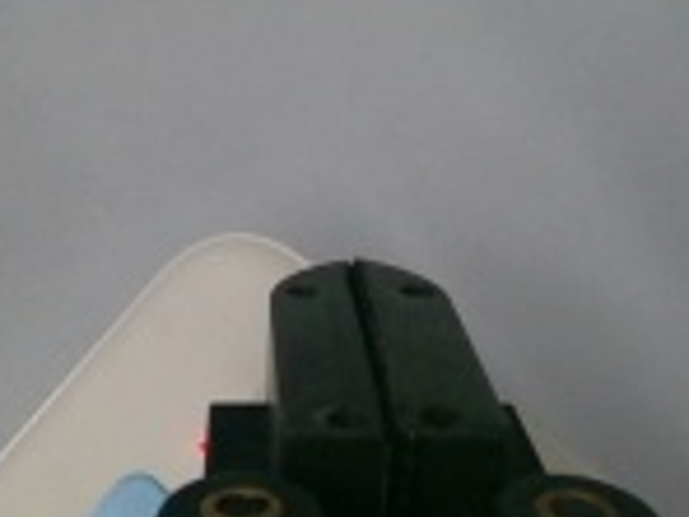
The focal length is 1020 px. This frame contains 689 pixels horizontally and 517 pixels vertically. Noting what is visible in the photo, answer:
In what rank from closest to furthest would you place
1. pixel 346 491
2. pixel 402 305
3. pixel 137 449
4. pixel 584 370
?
pixel 346 491 → pixel 402 305 → pixel 137 449 → pixel 584 370

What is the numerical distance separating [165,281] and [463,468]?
0.060 metres

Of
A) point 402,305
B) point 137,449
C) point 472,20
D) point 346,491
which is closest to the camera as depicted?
point 346,491

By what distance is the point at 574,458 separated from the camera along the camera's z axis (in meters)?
0.137

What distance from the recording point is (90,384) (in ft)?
0.399

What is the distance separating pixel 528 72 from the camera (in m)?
0.162

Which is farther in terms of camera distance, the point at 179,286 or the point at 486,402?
the point at 179,286

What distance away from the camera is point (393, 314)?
9.4 cm

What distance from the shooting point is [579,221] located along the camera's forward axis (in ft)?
0.494

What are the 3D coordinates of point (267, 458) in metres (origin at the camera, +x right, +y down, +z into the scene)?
(-0.006, 0.016, 0.082)

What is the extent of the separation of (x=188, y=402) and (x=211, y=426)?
1.28 inches

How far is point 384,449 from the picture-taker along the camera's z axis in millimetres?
75

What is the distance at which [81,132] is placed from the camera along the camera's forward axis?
0.564 ft

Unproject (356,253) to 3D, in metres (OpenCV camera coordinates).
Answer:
(0.001, -0.001, 0.154)

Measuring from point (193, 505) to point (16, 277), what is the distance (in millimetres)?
103

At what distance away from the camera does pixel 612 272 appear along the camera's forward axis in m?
0.147

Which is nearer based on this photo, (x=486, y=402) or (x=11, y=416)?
(x=486, y=402)

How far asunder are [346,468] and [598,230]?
85 millimetres

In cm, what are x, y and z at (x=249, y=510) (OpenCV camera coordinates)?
(-0.7, 1.8, 7.2)

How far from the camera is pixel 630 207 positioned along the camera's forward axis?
0.150m

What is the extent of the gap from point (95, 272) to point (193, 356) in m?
0.047

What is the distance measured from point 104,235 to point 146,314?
0.141ft
